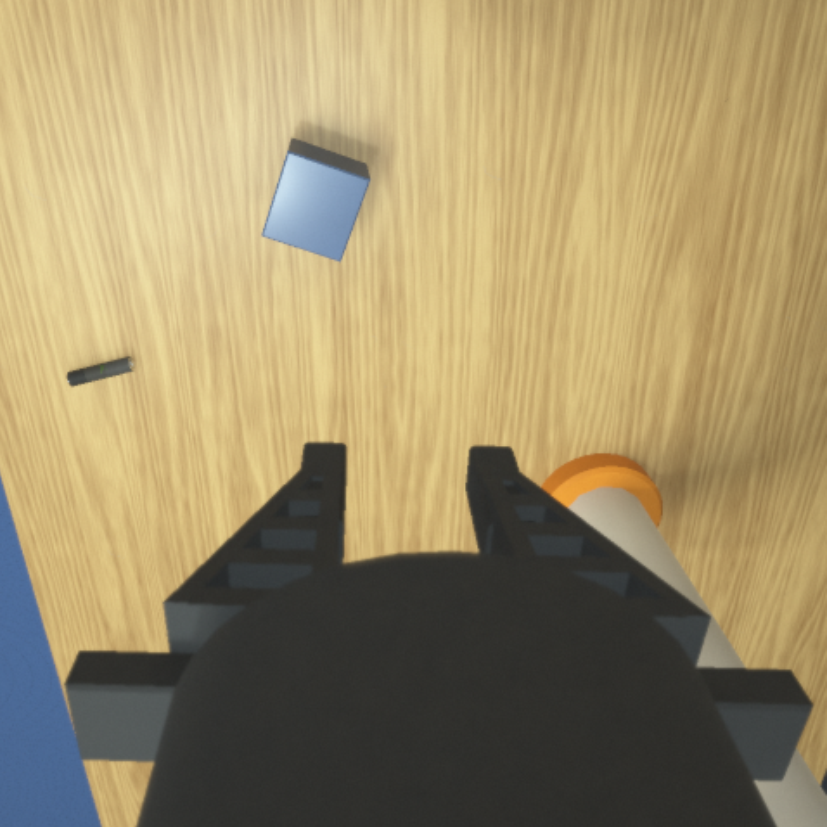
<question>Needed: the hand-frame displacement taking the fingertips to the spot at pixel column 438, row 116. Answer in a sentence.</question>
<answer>It's 3.6 cm to the right, 2.2 cm up and 32.8 cm forward.</answer>
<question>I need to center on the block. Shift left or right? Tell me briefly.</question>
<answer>left</answer>
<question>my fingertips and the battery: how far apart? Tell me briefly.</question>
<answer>38.2 cm in a straight line.</answer>
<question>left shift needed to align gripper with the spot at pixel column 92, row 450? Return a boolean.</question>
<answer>True</answer>
